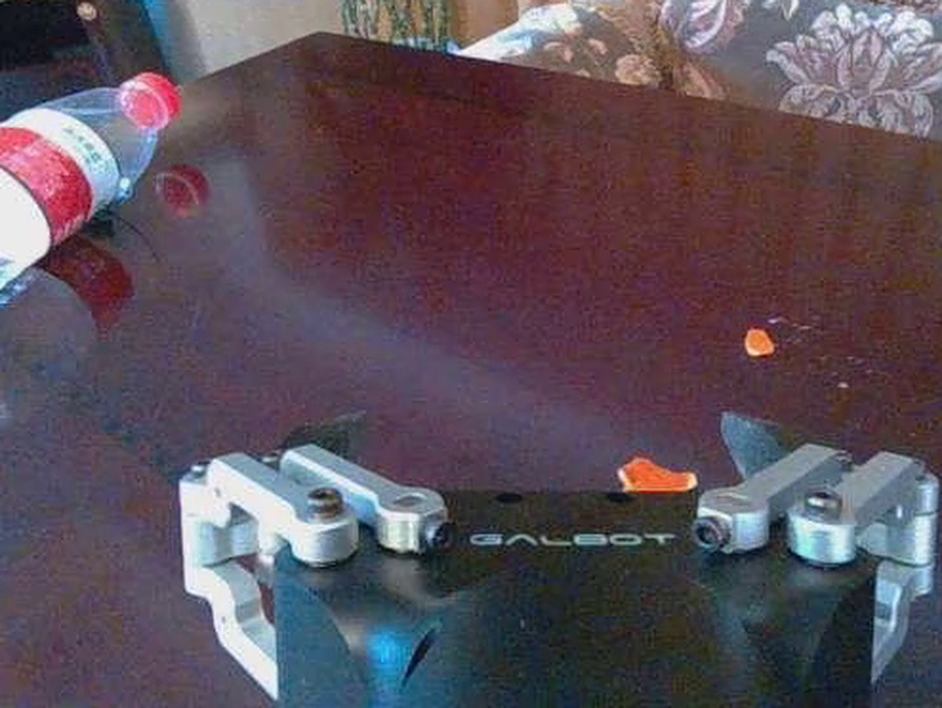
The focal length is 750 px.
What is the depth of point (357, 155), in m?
0.457
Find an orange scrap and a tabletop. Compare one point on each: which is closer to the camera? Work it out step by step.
Orange scrap: pixel (656, 474), depth ≈ 23.9 cm
Tabletop: pixel (481, 231), depth ≈ 37.1 cm
Depths: 23.9 < 37.1
Closer: orange scrap
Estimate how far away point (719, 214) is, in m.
0.365
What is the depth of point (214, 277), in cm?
35.8
